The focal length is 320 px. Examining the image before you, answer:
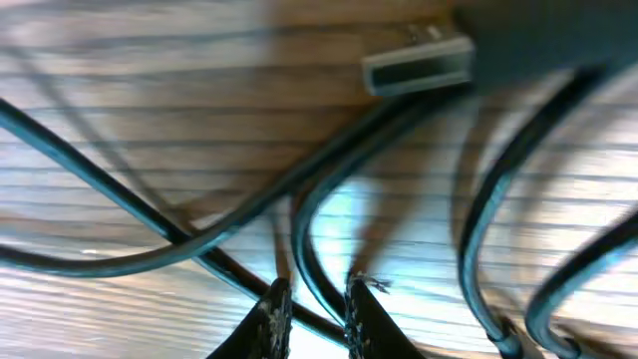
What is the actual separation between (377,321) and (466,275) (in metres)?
0.03

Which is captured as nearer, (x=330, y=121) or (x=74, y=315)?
(x=330, y=121)

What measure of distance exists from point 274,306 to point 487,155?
0.194 ft

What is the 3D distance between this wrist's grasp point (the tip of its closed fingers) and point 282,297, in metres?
0.01

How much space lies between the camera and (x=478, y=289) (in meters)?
0.09

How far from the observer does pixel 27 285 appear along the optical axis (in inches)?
4.30

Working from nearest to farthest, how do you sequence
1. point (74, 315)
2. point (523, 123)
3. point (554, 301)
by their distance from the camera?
point (523, 123)
point (554, 301)
point (74, 315)

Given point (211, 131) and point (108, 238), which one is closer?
point (211, 131)

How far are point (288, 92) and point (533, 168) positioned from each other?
0.05 meters

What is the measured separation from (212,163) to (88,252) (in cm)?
5.7

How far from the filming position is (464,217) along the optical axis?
0.08 metres

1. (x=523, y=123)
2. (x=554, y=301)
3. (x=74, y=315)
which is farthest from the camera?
(x=74, y=315)

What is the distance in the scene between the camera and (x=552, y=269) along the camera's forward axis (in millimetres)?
83

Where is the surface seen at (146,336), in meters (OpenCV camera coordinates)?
(-0.066, 0.060, 0.122)

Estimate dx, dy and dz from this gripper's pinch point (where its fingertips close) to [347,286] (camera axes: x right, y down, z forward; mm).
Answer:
(9, -3, -1)

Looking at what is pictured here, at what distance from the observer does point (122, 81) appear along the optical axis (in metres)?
0.06

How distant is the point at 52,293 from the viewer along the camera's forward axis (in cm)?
11.1

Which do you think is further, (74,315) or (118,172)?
(74,315)

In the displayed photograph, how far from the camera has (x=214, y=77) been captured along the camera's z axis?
0.06m

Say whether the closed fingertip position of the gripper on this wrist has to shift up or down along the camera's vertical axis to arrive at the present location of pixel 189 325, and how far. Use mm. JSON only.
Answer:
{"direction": "down", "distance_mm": 18}

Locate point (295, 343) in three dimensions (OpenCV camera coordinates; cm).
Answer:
(-0.9, 5.8, 11.5)

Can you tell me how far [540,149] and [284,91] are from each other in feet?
0.17

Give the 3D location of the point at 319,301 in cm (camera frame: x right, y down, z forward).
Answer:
(0.0, 3.7, 9.7)

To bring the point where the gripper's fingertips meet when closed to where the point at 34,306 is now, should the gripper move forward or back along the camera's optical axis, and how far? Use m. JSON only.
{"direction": "forward", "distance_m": 0.021}

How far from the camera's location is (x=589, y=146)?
2.48 inches

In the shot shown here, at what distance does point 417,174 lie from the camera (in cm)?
7.0

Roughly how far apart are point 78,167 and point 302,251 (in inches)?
2.26
